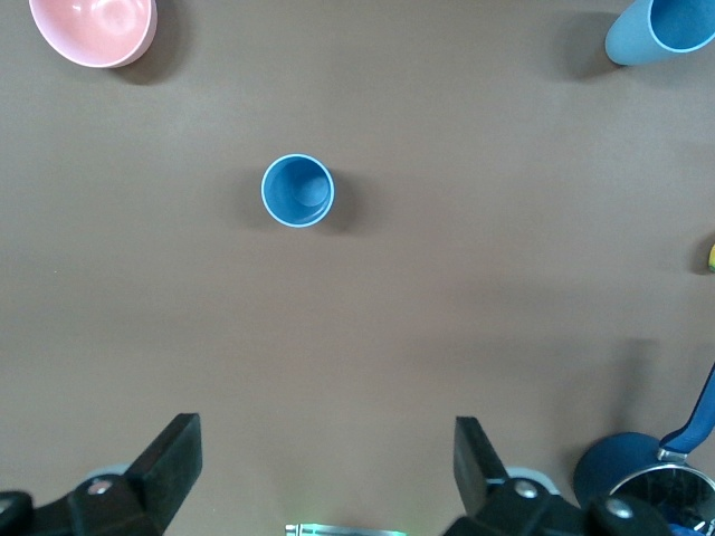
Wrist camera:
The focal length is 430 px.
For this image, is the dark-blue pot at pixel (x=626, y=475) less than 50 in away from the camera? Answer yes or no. yes
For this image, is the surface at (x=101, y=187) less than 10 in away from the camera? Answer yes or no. no
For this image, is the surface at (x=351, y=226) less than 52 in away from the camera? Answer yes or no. yes
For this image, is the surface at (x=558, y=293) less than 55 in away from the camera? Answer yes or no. yes
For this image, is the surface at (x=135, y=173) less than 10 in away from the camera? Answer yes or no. no
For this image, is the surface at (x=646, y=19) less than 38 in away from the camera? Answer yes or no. yes
